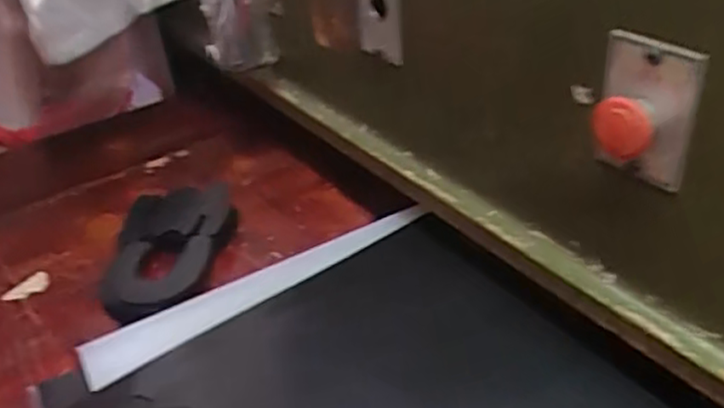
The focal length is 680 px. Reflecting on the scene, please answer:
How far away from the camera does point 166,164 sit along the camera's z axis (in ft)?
2.986

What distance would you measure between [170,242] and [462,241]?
1.016 feet

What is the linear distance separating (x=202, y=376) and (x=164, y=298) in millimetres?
120

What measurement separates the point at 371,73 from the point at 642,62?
0.338 metres

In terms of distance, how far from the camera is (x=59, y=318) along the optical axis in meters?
0.673

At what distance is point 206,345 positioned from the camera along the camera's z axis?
1.895ft

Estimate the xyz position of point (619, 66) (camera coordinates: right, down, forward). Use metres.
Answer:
(0.161, -0.086, 0.419)

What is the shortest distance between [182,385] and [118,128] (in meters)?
0.622

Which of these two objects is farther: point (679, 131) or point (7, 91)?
point (7, 91)

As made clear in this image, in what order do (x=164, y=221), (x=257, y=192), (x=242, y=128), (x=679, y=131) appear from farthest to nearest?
(x=242, y=128) → (x=257, y=192) → (x=164, y=221) → (x=679, y=131)

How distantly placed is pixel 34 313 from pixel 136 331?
0.152m

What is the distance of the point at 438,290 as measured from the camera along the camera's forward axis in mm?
633

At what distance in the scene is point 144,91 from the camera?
1145 millimetres

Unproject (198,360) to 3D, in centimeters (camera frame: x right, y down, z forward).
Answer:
(-13.5, 12.9, 56.4)

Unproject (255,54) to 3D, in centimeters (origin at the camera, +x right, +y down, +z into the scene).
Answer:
(-12.8, -17.9, 81.4)

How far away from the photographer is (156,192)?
828 mm

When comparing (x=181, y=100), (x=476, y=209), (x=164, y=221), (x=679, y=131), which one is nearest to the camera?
(x=679, y=131)

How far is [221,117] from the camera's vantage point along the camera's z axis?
967 mm

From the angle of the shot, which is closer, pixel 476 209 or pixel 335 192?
pixel 476 209

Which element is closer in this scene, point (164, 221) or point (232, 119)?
point (164, 221)

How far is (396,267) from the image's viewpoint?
25.81 inches

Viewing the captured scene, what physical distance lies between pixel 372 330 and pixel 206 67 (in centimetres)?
55.5

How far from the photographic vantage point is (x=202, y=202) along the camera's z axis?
76.2 cm
